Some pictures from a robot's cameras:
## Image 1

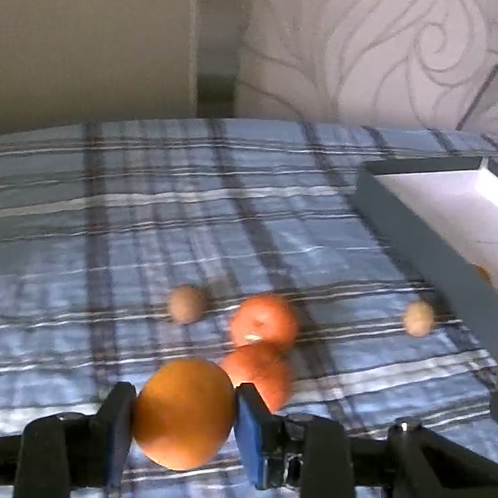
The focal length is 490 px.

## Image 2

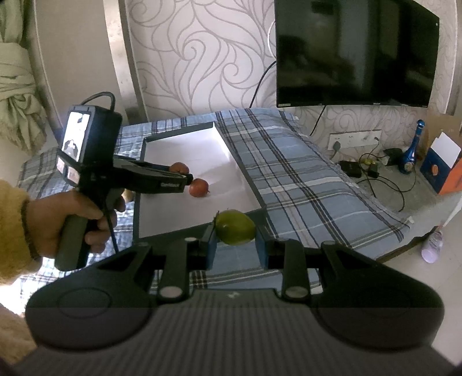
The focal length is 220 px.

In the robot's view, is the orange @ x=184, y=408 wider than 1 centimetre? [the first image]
yes
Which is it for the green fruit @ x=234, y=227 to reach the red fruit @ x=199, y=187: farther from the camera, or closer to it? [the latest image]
farther
